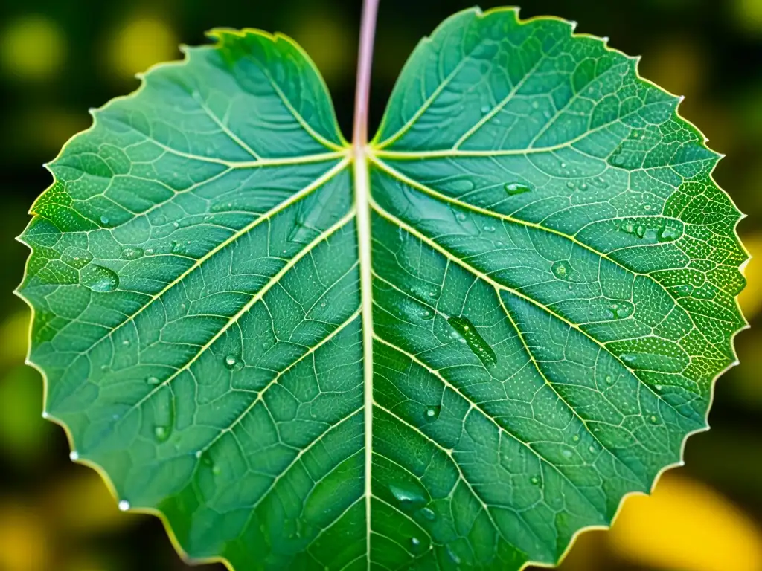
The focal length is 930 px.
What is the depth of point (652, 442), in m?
0.124
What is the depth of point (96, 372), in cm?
12.1
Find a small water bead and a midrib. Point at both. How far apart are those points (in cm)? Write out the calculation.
Small water bead: at (473, 340), depth ≈ 12.9 cm
Midrib: at (365, 312), depth ≈ 13.2 cm
Gap in the image plane ≈ 1.6 cm
Depth gap = 13.2 - 12.9 = 0.3 cm
Straight-line distance = √(gap in the image plane² + depth gap²) = √(1.6² + 0.3²) = 1.6 cm
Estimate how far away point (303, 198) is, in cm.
13.5
